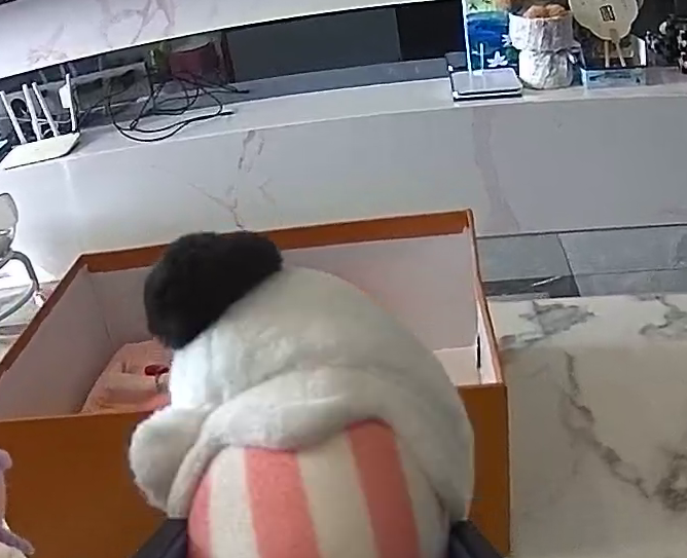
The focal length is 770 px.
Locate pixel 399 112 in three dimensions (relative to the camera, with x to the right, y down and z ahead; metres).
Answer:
(0.115, -0.343, 1.561)

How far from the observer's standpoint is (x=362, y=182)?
163.8 centimetres

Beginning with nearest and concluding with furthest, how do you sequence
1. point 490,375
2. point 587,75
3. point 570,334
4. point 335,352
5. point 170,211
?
point 335,352 → point 490,375 → point 570,334 → point 587,75 → point 170,211

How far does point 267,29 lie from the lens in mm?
1776

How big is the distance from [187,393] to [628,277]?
4.654 feet

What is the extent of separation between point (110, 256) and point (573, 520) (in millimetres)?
373

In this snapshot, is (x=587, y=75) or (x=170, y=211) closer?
(x=587, y=75)

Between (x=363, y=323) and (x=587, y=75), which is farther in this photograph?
(x=587, y=75)

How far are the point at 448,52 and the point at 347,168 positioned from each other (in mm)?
420

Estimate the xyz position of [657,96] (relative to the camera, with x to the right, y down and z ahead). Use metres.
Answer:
(0.652, -0.391, 1.486)

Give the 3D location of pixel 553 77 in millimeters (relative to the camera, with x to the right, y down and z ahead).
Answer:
(451, -439, 1583)

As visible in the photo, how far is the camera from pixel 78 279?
21.63 inches

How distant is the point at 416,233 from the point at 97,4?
151.6cm

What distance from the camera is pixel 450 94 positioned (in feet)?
5.270

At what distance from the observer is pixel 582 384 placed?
523 millimetres

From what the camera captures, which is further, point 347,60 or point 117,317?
point 347,60

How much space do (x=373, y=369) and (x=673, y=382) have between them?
439 mm

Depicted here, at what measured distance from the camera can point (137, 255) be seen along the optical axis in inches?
21.87

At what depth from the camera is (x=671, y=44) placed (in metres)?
1.655

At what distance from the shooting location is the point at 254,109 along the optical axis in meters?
1.748

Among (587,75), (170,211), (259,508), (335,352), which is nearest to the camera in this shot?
(259,508)

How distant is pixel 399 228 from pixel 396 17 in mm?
1340

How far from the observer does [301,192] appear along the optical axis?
166.0cm
